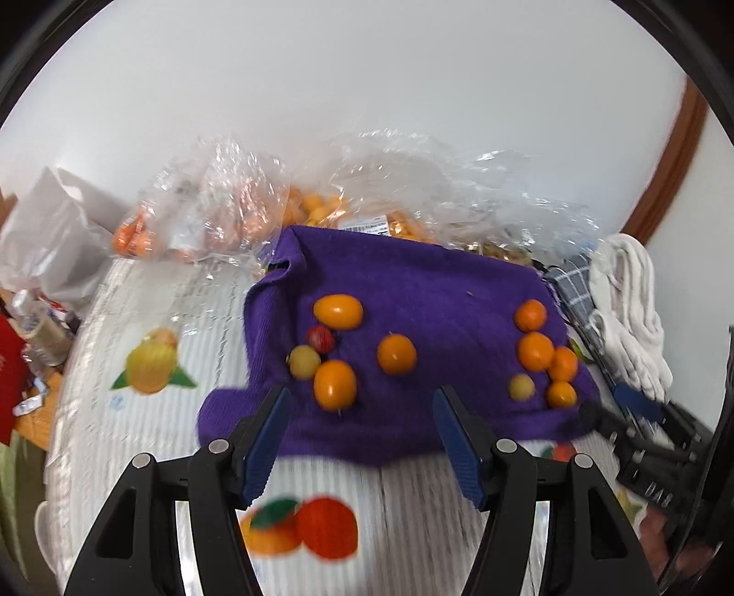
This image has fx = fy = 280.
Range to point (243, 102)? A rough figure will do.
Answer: 250 mm
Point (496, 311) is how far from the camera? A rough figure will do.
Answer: 312 mm
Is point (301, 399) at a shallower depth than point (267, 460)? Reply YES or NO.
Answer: NO
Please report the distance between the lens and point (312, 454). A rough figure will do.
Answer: 178 mm
